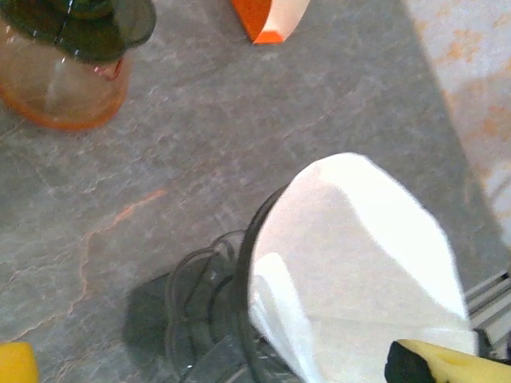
how far ahead along the gripper direction is the filter at pixel (x=363, y=279)
Answer:
5.6cm
Test item: indicate whether the filter at pixel (x=363, y=279) is located left or right of the gripper.
Answer:
Right
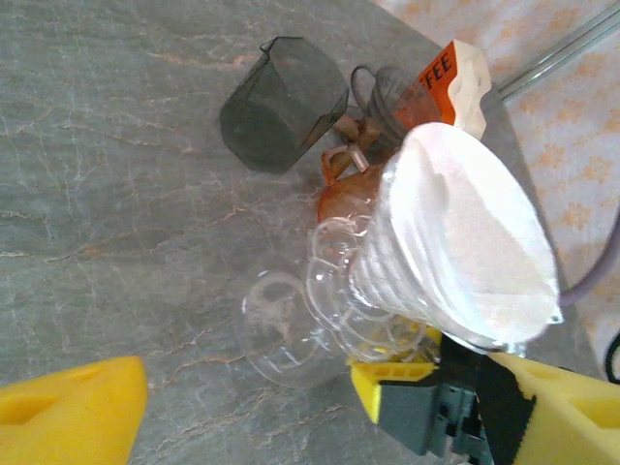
how far ahead along the gripper direction is the white coffee filter at pixel (x=475, y=233)
Answer:
8.9cm
Test item: indicate whether the white coffee filter at pixel (x=475, y=233) is located left or right of the gripper.
Answer:
Right
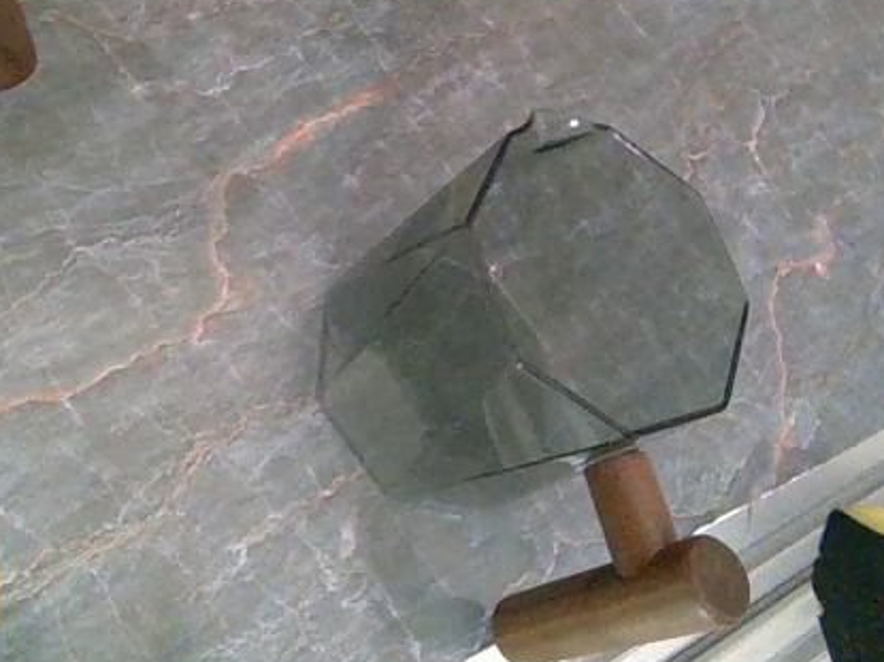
how far ahead along the gripper direction is the wooden handle at pixel (x=625, y=573)
Answer:
7.6cm
Test item: indicate whether the wooden handle at pixel (x=625, y=573) is located left or right of the gripper.
Answer:
Right
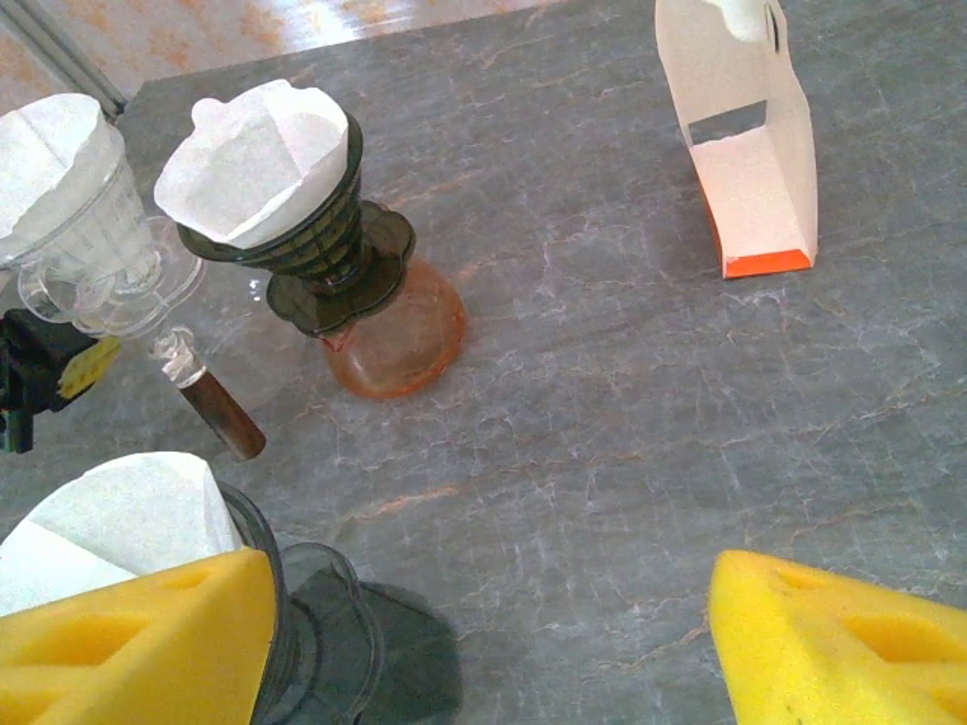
how far ahead along the gripper direction is the box at pixel (x=744, y=144)
Answer:
38.1cm
Test item: indicate whether the brown handle at pixel (x=224, y=414) is located left or right of the gripper.
Answer:
Left
